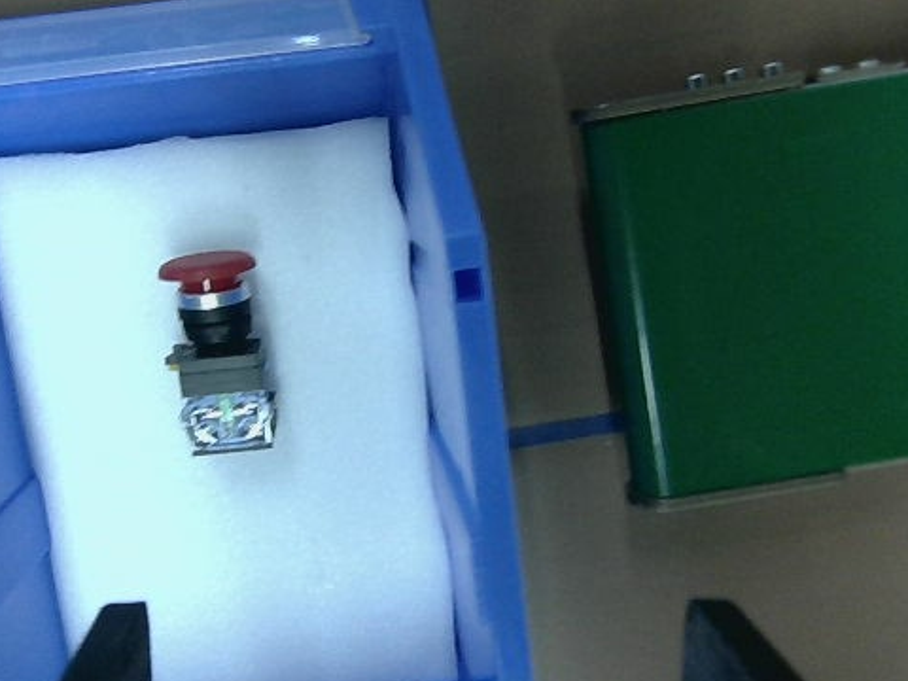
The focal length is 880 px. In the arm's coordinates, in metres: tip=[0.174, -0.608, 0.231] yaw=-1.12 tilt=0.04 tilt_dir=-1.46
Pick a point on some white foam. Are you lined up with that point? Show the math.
White foam: pixel (286, 566)
Where the gripper would land: (371, 376)
Gap right in the picture ≈ -0.039 m
Gap up in the picture ≈ -0.085 m
Picture right, in the arm's axes = (cos(yaw), sin(yaw)) = (cos(-1.12), sin(-1.12)) = (0.436, -0.900)
Picture up, in the arm's axes = (-sin(yaw), cos(yaw)) = (0.900, 0.436)
Move = gap right × picture right + gap up × picture up = -0.039 × (0.436, -0.900) + (-0.085) × (0.900, 0.436) = (-0.094, -0.002) m
Goal = tip + move = (0.174, -0.608) + (-0.094, -0.002) = (0.080, -0.610) m
Length of the move = √((-0.094)² + (-0.002)²) = 0.094 m
Lined up (within 0.02 m)? 0.094 ≥ 0.02, so no
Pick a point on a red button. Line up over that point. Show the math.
Red button: pixel (210, 271)
Where the gripper would land: (371, 376)
Gap right in the picture ≈ -0.061 m
Gap up in the picture ≈ 0.048 m
Picture right, in the arm's axes = (cos(yaw), sin(yaw)) = (cos(-1.12), sin(-1.12)) = (0.436, -0.900)
Picture up, in the arm's axes = (-sin(yaw), cos(yaw)) = (0.900, 0.436)
Move = gap right × picture right + gap up × picture up = -0.061 × (0.436, -0.900) + 0.048 × (0.900, 0.436) = (0.017, 0.076) m
Goal = tip + move = (0.174, -0.608) + (0.017, 0.076) = (0.191, -0.532) m
Length of the move = √(0.017² + 0.076²) = 0.078 m
Lined up before the move (within 0.02 m)? 0.078 ≥ 0.02, so no
